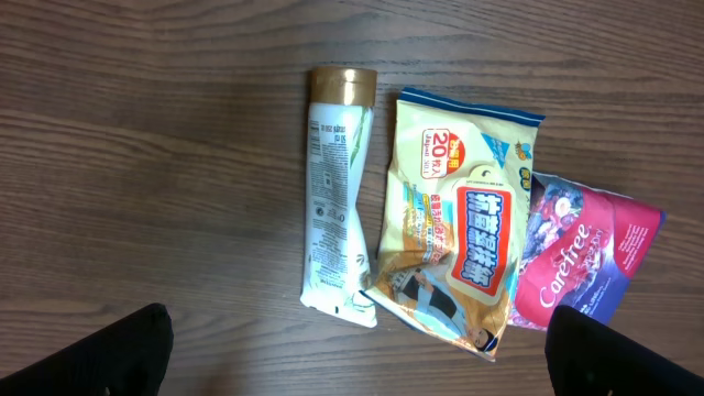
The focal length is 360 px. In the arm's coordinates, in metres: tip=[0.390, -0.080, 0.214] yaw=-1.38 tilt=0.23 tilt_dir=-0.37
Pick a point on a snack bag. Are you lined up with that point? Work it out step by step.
Snack bag: at (458, 188)
Spot straight below the gripper: (322, 179)
Gap right in the picture ≈ 0.106 m
Gap up in the picture ≈ -0.008 m
Picture right, in the arm's axes = (cos(yaw), sin(yaw)) = (cos(-1.38), sin(-1.38)) = (0.190, -0.982)
Picture up, in the arm's axes = (-sin(yaw), cos(yaw)) = (0.982, 0.190)
Move = gap right × picture right + gap up × picture up = 0.106 × (0.190, -0.982) + (-0.008) × (0.982, 0.190) = (0.012, -0.106) m
New position = tip + move = (0.390, -0.080) + (0.012, -0.106) = (0.402, -0.186) m
Distance to move = √(0.012² + (-0.106)²) = 0.107 m
Lined up (within 0.02 m)? 0.107 ≥ 0.02, so no
